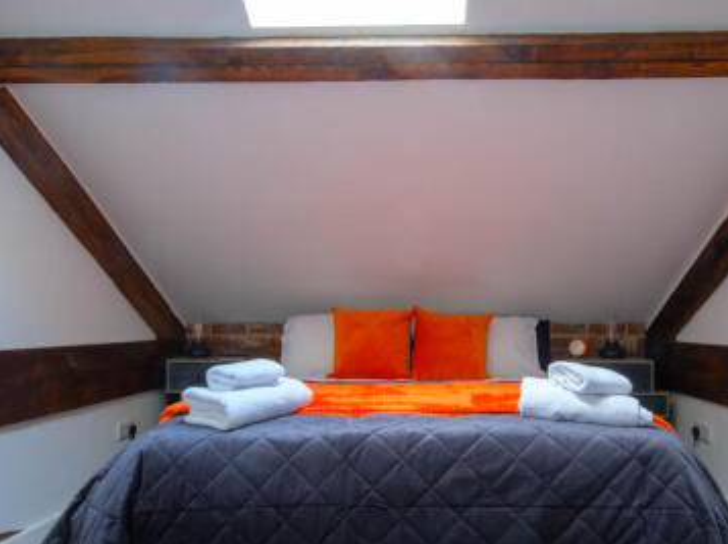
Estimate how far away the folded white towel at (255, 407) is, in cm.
127.5
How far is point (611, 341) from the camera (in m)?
2.23
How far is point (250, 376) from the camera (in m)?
1.28
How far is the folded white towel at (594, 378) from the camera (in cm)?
129.0
